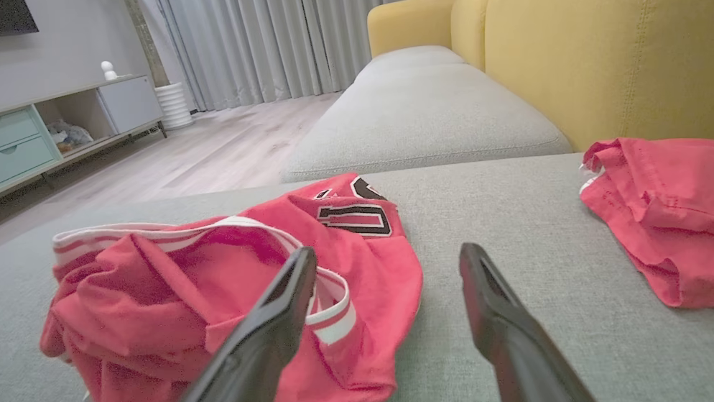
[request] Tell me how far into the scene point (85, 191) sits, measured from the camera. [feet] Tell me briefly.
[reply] Along the camera's viewing axis, point (85, 191) is 6.8 feet out.
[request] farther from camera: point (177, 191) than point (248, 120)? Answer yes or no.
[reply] No.
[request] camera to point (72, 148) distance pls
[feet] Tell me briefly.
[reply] The z-distance from the camera to point (72, 148) is 7.8 feet.
